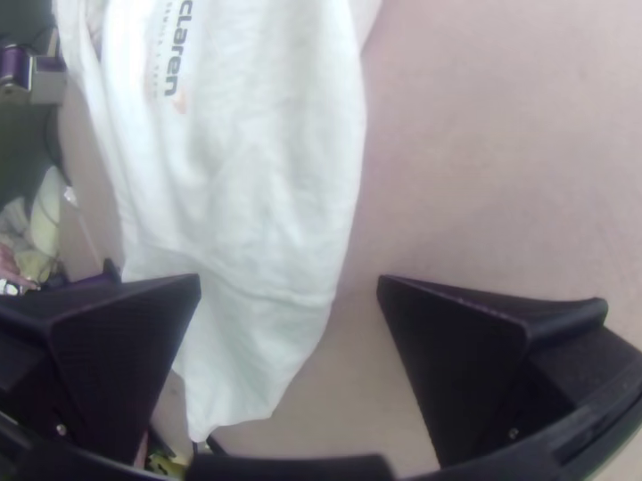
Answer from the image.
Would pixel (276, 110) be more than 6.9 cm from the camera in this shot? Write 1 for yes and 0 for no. 1
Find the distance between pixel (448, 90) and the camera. 9 cm.
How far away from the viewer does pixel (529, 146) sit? 8 cm.
